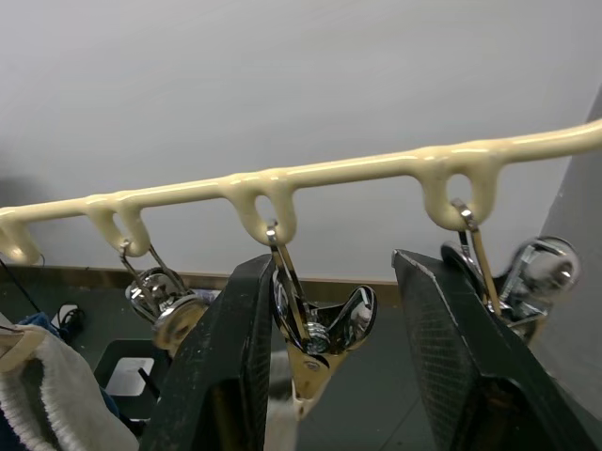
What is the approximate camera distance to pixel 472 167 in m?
0.08

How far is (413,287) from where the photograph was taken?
90mm

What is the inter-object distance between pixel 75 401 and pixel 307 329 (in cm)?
16.1

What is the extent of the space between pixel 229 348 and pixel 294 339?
45mm

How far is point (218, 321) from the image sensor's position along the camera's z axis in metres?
0.07

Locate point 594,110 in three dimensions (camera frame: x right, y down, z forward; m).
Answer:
(0.551, -0.216, 0.682)

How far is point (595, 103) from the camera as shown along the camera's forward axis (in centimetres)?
67.8

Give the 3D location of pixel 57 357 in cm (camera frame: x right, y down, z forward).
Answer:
(-12.4, 6.7, 18.1)

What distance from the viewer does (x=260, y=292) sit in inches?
3.11

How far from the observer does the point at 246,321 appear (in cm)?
6.9

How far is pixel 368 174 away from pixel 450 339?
0.04 metres

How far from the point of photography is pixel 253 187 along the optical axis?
9.3 cm

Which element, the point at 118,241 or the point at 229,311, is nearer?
the point at 229,311

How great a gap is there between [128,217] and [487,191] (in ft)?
0.32

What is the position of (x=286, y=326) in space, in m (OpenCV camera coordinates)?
(-0.005, 0.028, 0.100)

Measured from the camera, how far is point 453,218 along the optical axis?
0.293ft

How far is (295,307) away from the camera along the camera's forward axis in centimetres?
10.0
